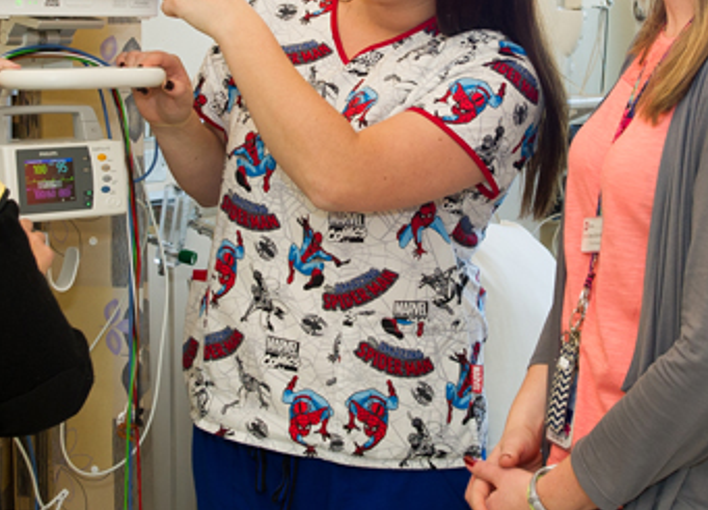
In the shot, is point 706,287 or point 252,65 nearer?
point 706,287

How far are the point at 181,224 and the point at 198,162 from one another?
0.61 metres

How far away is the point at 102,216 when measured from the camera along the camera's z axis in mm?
1601

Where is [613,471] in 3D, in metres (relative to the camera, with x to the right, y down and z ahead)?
(0.24, 0.20, 1.18)

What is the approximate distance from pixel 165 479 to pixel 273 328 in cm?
88

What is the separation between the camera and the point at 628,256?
1.23m

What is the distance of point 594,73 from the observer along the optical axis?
3870 mm

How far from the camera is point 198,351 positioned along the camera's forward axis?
1.63m

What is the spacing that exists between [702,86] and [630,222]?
0.52 ft

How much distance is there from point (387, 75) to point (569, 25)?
185cm

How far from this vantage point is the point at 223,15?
145cm

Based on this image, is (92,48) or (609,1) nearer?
(92,48)

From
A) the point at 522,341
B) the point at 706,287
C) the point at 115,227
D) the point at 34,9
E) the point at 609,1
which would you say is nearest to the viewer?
the point at 706,287

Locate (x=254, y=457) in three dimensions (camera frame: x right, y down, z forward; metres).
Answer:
(-0.13, 0.26, 1.58)

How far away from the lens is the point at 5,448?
1745 mm

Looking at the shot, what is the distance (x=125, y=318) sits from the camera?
1714 mm

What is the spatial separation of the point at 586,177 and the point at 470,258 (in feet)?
1.13

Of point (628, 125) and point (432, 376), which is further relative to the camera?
point (432, 376)

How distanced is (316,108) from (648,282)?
44 cm

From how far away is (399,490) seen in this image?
153cm

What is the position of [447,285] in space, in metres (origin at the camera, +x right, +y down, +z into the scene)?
(0.12, 0.04, 1.56)

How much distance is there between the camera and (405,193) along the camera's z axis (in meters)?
1.44

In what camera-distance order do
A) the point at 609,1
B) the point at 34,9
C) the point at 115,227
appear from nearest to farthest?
the point at 34,9 < the point at 115,227 < the point at 609,1
